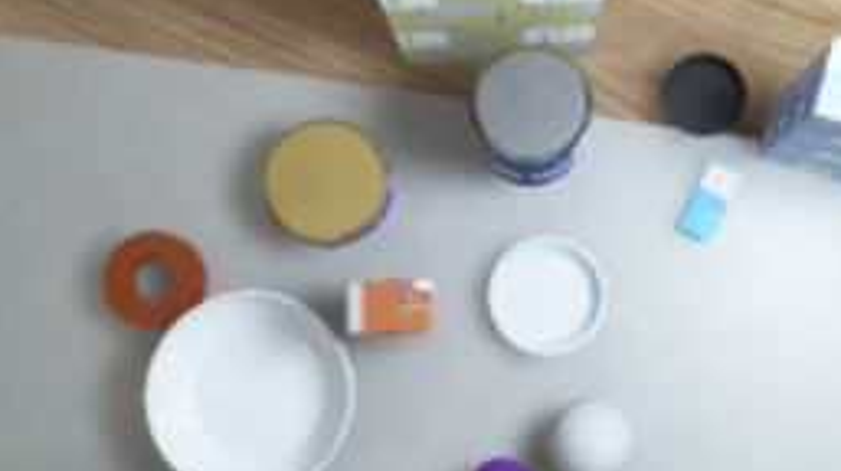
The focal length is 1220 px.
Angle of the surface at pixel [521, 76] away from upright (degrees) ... 90 degrees
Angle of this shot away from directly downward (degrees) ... 7 degrees
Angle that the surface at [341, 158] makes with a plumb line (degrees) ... 90 degrees
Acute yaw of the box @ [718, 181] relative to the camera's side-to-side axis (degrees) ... 62 degrees
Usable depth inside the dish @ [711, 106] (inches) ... 0.7 inches
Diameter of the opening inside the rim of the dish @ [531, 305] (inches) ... 2.9 inches
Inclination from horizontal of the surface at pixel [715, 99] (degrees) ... 1 degree
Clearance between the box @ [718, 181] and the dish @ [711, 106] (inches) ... 0.6 inches
